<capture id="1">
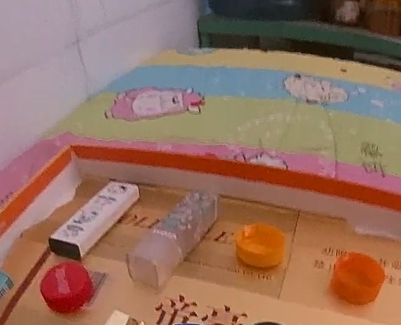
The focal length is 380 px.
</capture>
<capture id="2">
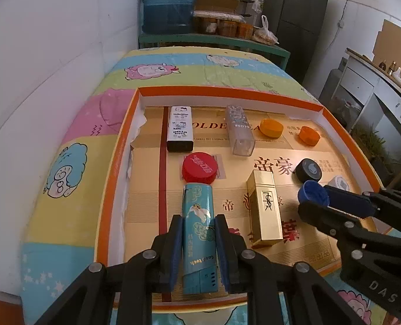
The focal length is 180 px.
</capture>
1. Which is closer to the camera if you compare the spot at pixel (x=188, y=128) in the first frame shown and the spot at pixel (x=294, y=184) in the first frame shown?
spot at pixel (x=294, y=184) in the first frame shown
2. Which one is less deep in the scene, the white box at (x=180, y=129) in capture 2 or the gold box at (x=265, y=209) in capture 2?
gold box
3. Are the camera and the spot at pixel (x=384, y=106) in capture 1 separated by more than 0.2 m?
yes
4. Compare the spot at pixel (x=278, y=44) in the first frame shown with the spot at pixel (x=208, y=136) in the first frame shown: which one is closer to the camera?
spot at pixel (x=208, y=136) in the first frame shown
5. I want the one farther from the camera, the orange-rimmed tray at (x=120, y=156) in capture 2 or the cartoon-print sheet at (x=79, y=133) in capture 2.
cartoon-print sheet
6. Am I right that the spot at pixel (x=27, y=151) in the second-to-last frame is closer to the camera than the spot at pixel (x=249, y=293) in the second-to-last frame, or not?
no
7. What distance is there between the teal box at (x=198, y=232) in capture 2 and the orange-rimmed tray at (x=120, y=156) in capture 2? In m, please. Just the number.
0.088
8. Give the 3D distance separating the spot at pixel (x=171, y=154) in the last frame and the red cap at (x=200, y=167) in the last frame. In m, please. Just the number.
0.036
